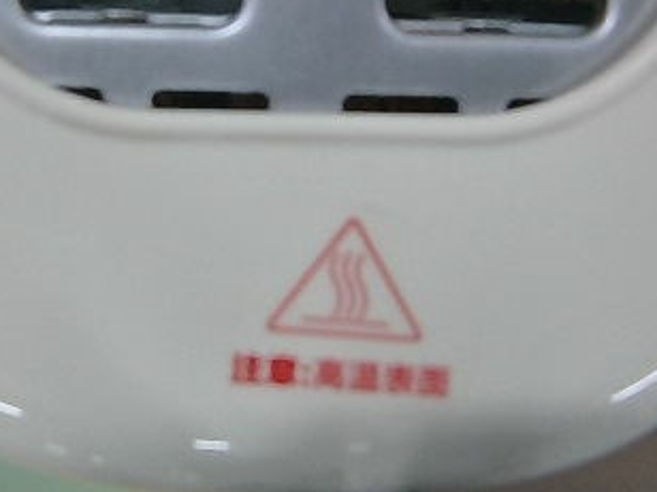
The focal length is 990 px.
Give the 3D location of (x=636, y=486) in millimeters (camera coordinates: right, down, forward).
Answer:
(90, 70, 302)

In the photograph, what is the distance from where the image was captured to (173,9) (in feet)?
0.418

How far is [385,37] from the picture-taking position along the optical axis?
113mm

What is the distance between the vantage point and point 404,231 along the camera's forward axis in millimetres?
115

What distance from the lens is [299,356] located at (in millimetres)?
116

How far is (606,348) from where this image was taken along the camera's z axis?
0.121 meters

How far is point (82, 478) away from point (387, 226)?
0.161 ft

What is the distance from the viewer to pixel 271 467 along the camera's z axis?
0.398ft

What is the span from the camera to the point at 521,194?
115mm

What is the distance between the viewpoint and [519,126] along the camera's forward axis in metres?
0.114

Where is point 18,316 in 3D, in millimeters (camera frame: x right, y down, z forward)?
(-36, 8, 113)

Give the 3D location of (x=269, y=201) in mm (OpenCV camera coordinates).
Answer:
(-7, -5, 113)

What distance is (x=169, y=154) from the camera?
0.111 meters

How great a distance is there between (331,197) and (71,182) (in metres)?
0.030

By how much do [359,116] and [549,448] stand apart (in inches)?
1.86

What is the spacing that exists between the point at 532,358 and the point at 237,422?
0.116 feet

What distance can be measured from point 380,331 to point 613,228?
30 mm

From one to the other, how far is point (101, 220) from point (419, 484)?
0.051 m
